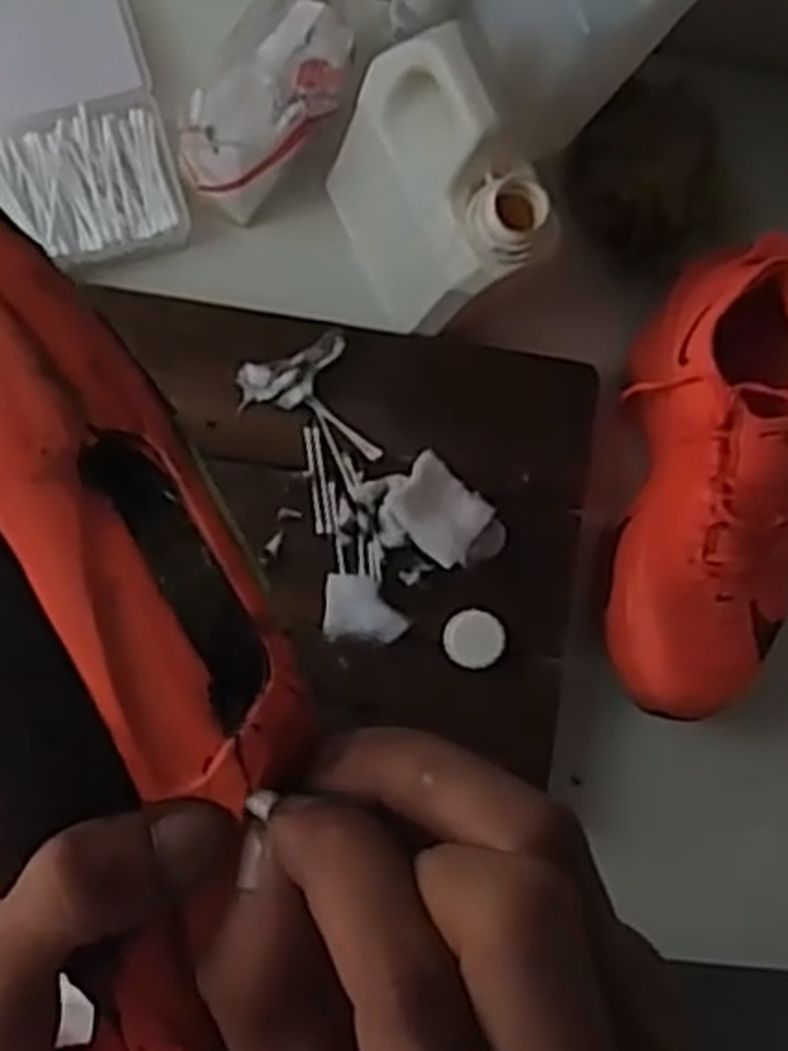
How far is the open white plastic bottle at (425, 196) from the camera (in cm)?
59.2
